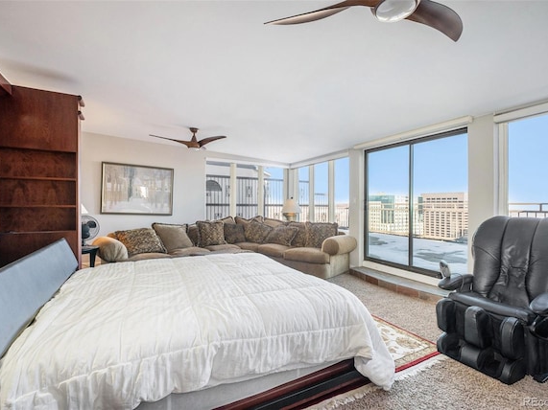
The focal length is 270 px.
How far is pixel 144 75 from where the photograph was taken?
2357mm

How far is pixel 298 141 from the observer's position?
4591mm

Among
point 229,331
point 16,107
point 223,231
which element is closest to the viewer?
point 229,331

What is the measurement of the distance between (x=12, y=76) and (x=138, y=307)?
2.61m

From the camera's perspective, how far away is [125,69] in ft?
7.43

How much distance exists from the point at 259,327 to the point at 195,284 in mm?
648

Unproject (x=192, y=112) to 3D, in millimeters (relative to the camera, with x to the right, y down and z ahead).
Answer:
(-1003, -1141, 3294)

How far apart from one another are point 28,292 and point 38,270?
285mm

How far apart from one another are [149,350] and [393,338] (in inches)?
85.9

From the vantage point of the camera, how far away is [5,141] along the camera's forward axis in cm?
241

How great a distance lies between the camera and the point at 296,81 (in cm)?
242

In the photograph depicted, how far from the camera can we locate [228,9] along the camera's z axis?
1555 millimetres

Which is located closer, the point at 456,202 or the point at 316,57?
the point at 316,57

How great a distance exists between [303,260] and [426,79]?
10.1ft

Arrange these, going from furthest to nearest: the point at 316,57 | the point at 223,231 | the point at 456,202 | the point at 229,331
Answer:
the point at 223,231 → the point at 456,202 → the point at 316,57 → the point at 229,331

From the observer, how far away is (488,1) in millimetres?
1441

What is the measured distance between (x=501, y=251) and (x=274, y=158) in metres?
4.60

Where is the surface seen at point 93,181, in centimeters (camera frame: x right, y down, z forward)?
(-300, -39, 448)

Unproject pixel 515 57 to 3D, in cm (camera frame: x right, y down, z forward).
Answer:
(180, -110, 195)

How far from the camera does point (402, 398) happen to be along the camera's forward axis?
1.65m

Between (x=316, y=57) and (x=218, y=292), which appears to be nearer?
(x=218, y=292)

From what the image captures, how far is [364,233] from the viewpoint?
4918mm

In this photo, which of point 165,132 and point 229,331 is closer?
point 229,331
